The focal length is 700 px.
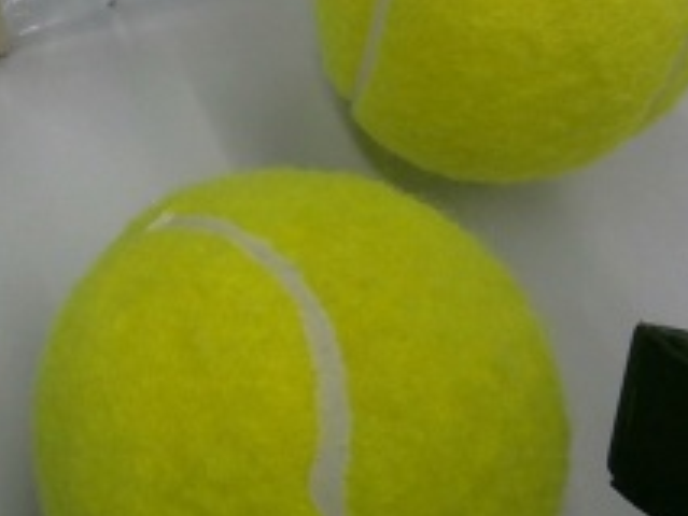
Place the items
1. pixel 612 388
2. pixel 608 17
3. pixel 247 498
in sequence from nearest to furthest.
pixel 247 498 → pixel 608 17 → pixel 612 388

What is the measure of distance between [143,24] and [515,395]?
123mm

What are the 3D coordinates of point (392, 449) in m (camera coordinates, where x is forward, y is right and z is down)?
(0.065, 0.004, 0.018)

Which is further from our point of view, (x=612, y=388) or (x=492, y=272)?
(x=612, y=388)

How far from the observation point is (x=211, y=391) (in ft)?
0.211

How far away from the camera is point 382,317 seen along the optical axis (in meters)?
0.069

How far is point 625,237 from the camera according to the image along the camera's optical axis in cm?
15.8

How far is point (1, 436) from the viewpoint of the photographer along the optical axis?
0.376 feet

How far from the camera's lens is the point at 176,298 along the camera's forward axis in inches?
2.70

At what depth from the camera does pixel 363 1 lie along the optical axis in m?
0.114

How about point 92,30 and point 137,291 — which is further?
point 92,30

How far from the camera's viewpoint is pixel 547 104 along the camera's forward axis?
0.364 ft

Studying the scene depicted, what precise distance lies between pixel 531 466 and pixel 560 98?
58 millimetres

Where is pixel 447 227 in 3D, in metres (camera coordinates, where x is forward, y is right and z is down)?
(0.083, 0.011, -0.003)

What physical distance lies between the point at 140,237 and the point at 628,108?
0.076m

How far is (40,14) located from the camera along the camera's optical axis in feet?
0.497

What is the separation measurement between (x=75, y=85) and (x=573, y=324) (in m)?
0.114
